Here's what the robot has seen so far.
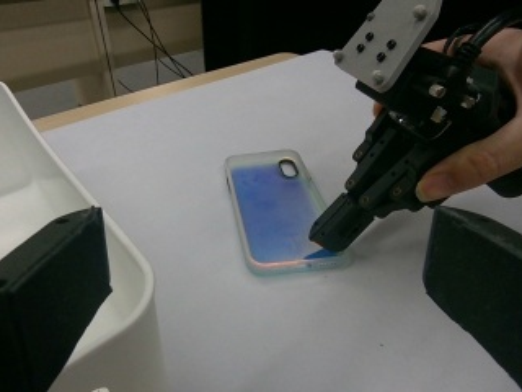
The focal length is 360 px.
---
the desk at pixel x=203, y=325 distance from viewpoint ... 21.6 cm
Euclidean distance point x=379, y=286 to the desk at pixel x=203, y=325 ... 12.3 cm
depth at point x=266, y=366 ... 19.7 cm
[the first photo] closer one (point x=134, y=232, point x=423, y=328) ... Point x=423, y=328
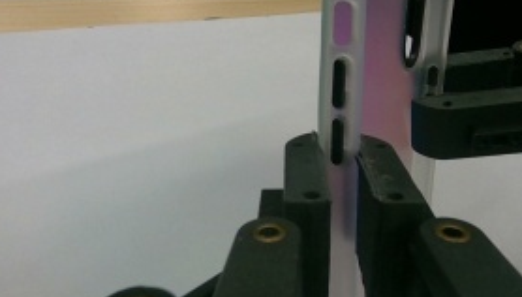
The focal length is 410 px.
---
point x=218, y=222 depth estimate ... 26.8 cm
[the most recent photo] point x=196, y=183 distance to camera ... 28.8 cm
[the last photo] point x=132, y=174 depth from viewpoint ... 28.0 cm
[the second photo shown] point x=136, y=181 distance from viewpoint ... 27.7 cm
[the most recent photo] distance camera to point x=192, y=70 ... 38.9 cm
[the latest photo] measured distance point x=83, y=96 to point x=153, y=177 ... 9.5 cm
